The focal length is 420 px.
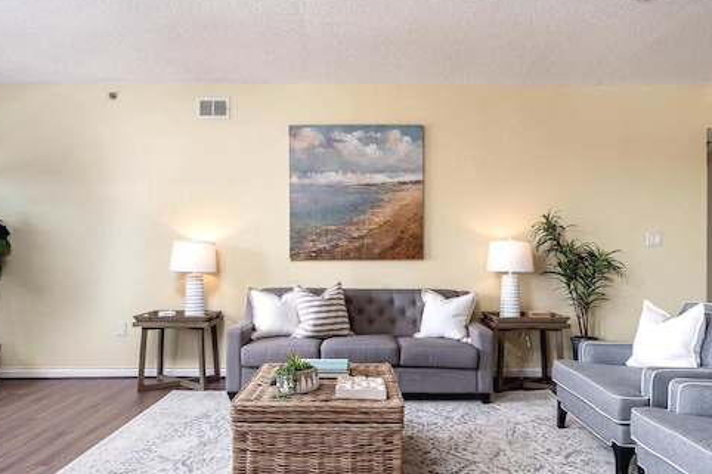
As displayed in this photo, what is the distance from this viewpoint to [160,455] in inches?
94.1

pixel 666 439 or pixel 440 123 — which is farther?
pixel 440 123

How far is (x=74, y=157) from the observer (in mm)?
4148

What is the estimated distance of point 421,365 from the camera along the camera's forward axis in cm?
324

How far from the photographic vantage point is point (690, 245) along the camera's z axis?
410 centimetres

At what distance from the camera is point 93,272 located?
161 inches

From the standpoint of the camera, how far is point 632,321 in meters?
4.07

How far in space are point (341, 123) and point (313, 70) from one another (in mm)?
542

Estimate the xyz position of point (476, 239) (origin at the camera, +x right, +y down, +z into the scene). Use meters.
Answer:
(1.17, 0.04, 4.13)

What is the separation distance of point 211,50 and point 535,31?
2483mm

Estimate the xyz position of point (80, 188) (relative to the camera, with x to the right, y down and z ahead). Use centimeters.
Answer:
(-265, -46, 413)

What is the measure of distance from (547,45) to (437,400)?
2.91 m

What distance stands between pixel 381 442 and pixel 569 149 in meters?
3.46

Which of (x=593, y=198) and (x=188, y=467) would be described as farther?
(x=593, y=198)

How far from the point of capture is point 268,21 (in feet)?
10.00

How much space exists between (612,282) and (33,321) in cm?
558

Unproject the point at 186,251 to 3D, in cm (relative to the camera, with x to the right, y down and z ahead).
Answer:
(-149, 14, 376)

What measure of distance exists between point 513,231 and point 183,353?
11.1 feet

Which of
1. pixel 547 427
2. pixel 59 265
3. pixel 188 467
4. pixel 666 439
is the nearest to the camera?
pixel 666 439

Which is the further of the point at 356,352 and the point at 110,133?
the point at 110,133

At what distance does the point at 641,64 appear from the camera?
146 inches

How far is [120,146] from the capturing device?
4.16 meters

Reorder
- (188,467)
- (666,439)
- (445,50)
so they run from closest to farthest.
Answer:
(666,439) → (188,467) → (445,50)
